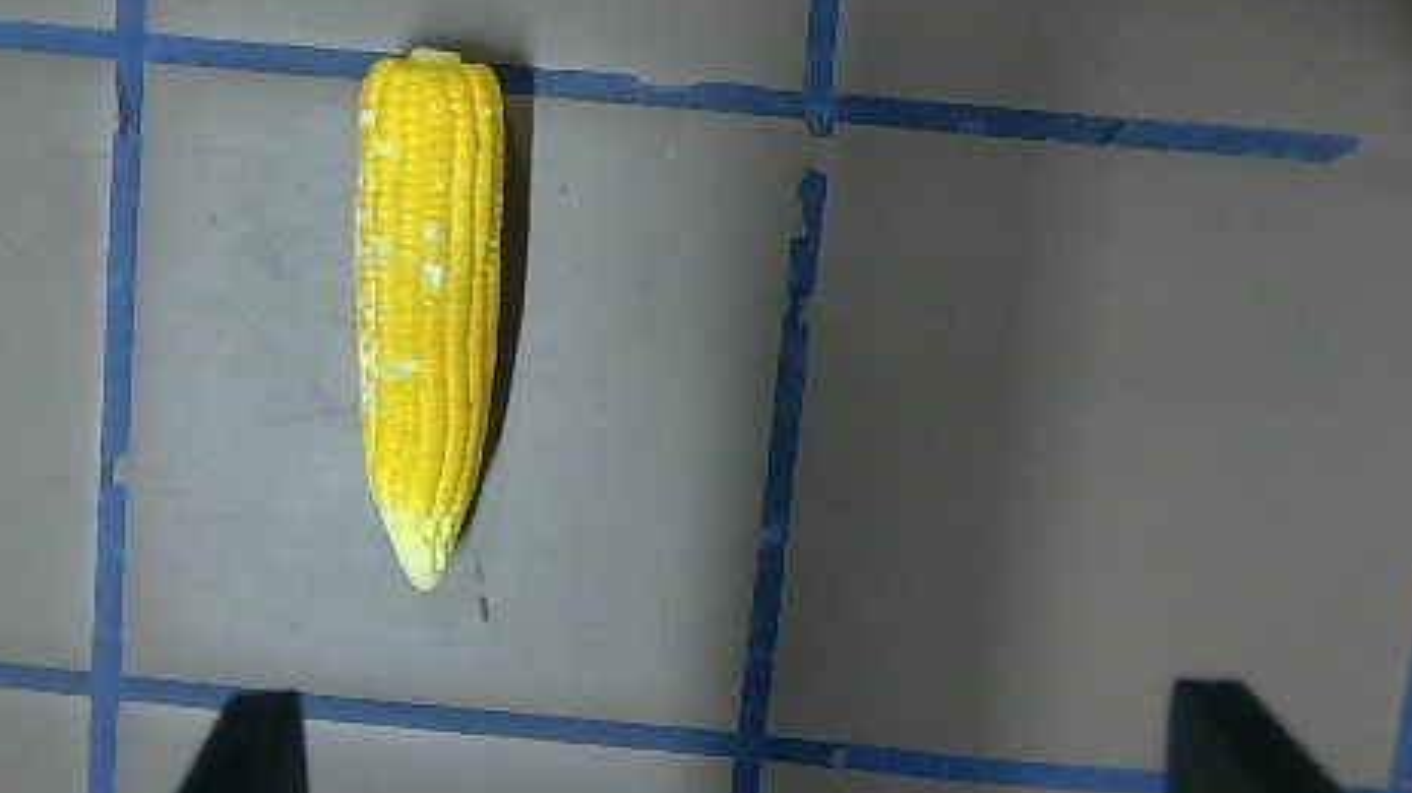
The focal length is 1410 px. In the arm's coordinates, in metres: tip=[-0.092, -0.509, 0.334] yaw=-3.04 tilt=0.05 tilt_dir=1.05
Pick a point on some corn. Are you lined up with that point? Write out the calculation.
Corn: pixel (434, 117)
Where the gripper would land: (678, 237)
Gap right in the image ≈ -0.080 m
Gap up in the image ≈ 0.045 m
Image right, in the arm's axes = (cos(yaw), sin(yaw)) = (cos(-3.04), sin(-3.04)) = (-0.995, -0.101)
Image up, in the arm's axes = (-sin(yaw), cos(yaw)) = (0.101, -0.995)
Move = gap right × image right + gap up × image up = -0.080 × (-0.995, -0.101) + 0.045 × (0.101, -0.995) = (0.084, -0.037) m
New position = tip + move = (-0.092, -0.509) + (0.084, -0.037) = (-0.008, -0.546) m
Length of the move = √(0.084² + (-0.037)²) = 0.092 m
Lined up (within 0.02 m)? 0.092 ≥ 0.02, so no
